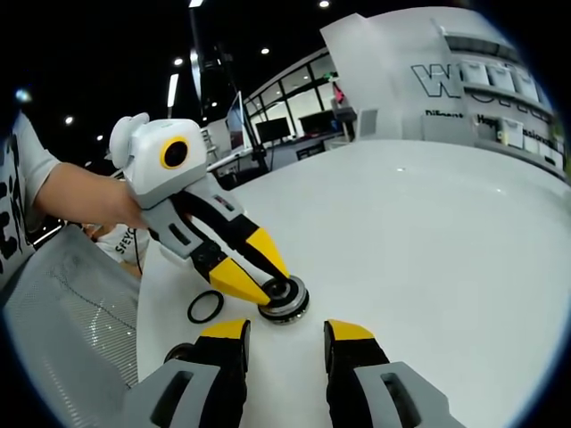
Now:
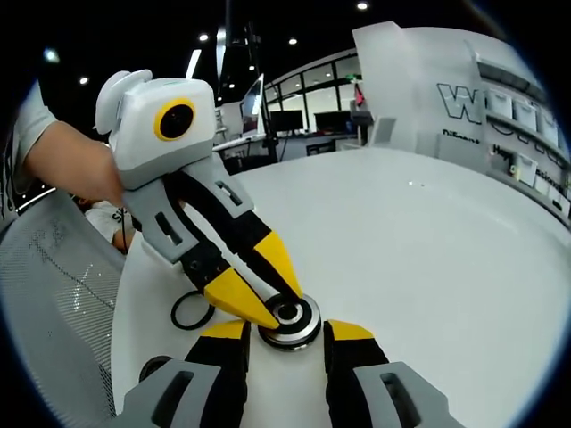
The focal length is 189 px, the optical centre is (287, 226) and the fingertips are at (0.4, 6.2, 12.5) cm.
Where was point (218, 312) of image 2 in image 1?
[226, 304]
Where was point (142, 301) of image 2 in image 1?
[161, 304]
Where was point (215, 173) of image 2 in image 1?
[211, 189]
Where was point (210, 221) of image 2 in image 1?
[211, 226]
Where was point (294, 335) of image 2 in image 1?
[286, 306]
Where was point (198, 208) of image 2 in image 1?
[201, 217]
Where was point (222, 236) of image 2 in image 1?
[222, 237]
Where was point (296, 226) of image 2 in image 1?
[288, 225]
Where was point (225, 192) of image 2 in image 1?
[221, 202]
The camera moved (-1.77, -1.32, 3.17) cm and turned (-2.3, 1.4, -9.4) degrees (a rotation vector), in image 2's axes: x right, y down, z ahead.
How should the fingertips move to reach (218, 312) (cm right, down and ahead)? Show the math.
In image 1: (226, 304)
Lens distortion: too large to triangulate
Depth by eye ≈ 14.0 cm
Right of the camera ≈ -5.8 cm
Down from the camera ≈ 7.3 cm
Offset = (right, down, depth) - fingertips = (-5.8, 7.3, 14.0) - (0.4, 6.2, 12.5) = (-6.2, 1.1, 1.5) cm
If I closed now, would that point be between the fingertips? no
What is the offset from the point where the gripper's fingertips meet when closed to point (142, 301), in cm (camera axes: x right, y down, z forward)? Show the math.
In image 1: (161, 304)
Lens distortion: too large to triangulate
Depth by eye ≈ 14.7 cm
Right of the camera ≈ -15.6 cm
Down from the camera ≈ 8.1 cm
Offset = (right, down, depth) - fingertips = (-15.6, 8.1, 14.7) - (0.4, 6.2, 12.5) = (-16.0, 1.9, 2.2) cm
If I closed now, would that point be between the fingertips? no
